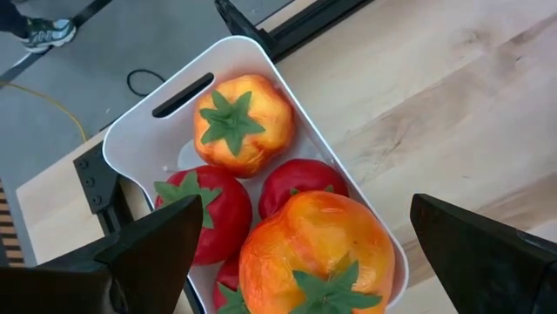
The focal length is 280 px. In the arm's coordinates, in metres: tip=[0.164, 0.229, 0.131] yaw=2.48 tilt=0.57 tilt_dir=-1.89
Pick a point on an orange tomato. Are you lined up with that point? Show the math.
Orange tomato: pixel (324, 230)
Going straight down, the gripper lands at: (314, 209)
Gap right in the image ≈ 0.004 m
Gap up in the image ≈ -0.010 m
Image right, in the arm's axes = (cos(yaw), sin(yaw)) = (cos(2.48), sin(2.48)) = (-0.789, 0.614)
Image up, in the arm's axes = (-sin(yaw), cos(yaw)) = (-0.614, -0.789)
Move = gap right × image right + gap up × image up = 0.004 × (-0.789, 0.614) + (-0.010) × (-0.614, -0.789) = (0.003, 0.010) m
Goal = tip + move = (0.164, 0.229) + (0.003, 0.010) = (0.167, 0.239) m
Distance to move = √(0.003² + 0.010²) = 0.010 m
Lined up (within 0.02 m)? 0.010 < 0.02, so yes
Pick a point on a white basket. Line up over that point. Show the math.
White basket: pixel (148, 146)
Going straight down, the gripper lands at: (314, 209)
Gap right in the image ≈ -0.142 m
Gap up in the image ≈ 0.053 m
Image right, in the arm's axes = (cos(yaw), sin(yaw)) = (cos(2.48), sin(2.48)) = (-0.789, 0.614)
Image up, in the arm's axes = (-sin(yaw), cos(yaw)) = (-0.614, -0.789)
Move = gap right × image right + gap up × image up = -0.142 × (-0.789, 0.614) + 0.053 × (-0.614, -0.789) = (0.079, -0.129) m
Goal = tip + move = (0.164, 0.229) + (0.079, -0.129) = (0.243, 0.100) m
Distance to move = √(0.079² + (-0.129)²) = 0.151 m
Lined up before the move (within 0.02 m)? 0.151 ≥ 0.02, so no
